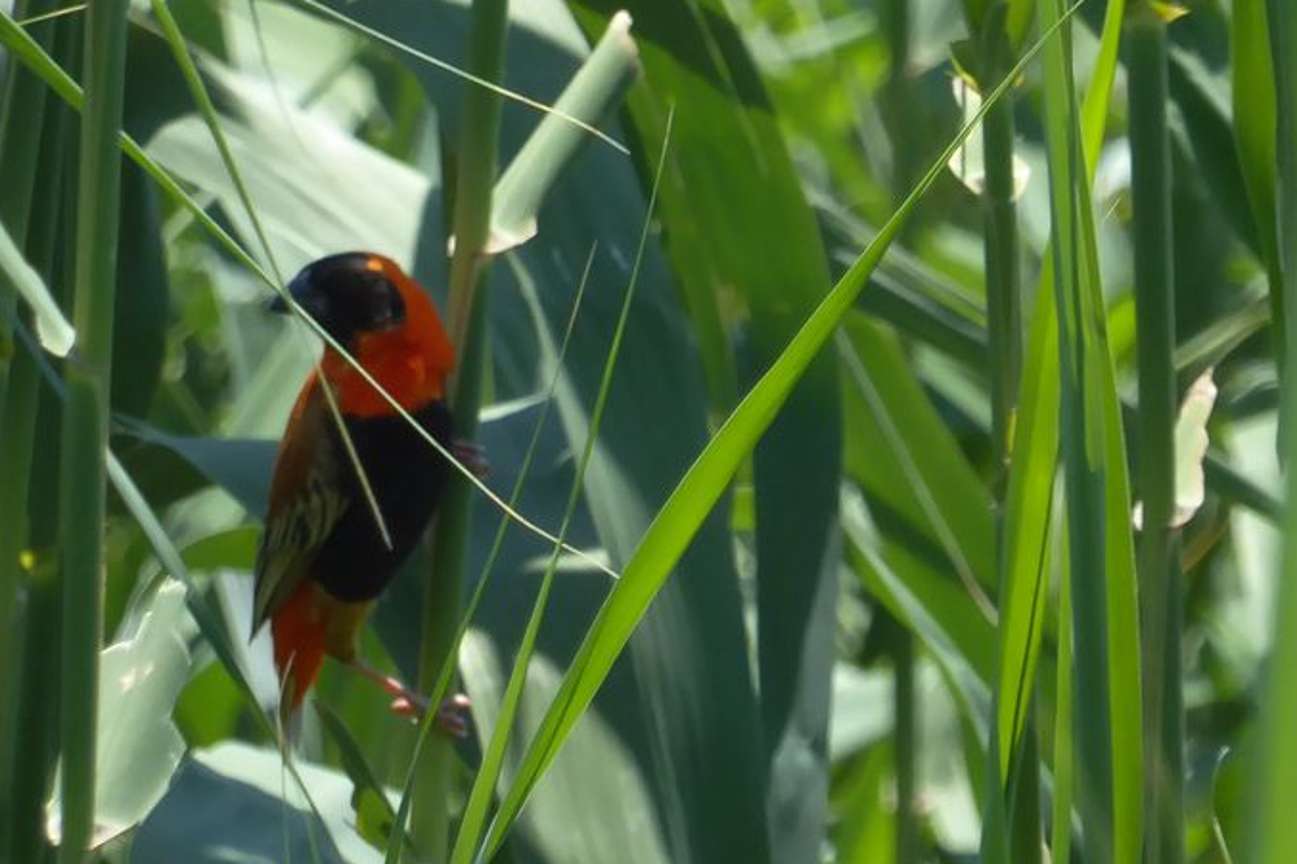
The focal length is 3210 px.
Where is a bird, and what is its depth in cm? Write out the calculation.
Pixel: (353, 472)
Edges: (288, 725), (384, 257)
Size in pixels = sqrt((384 - 288)^2 + (725 - 257)^2) = 478 px
Actual size: about 10.8 cm
Distance from the camera = focal length * actual size / size in pixels = 3210 * 10.8 / 478 = 72.5 cm
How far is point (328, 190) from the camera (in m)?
0.632
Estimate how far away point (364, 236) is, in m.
0.635
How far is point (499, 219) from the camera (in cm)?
53.2
